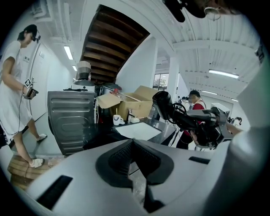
What distance separates the spot at (136, 92) from the camera (millimeters)?

1364 mm

The spot at (154, 131) or the hair dryer near (165, 106): which one is farther away from the camera?

the spot at (154, 131)

How far is the spot at (82, 138) from me, looking through this camera (millimeters)?

608 mm

Depth of the spot at (78, 88) from the viewer (millimeters)?

1031 mm

Am I right that the spot at (169, 56) is closer to the camera than the spot at (137, 133), or not? Return a boolean.

false

I'd like the distance from the camera to the spot at (159, 123). (in millimeters)

878 mm

The hair dryer near (165, 106) to the spot at (78, 88), how far (millimeters)?

1548 mm

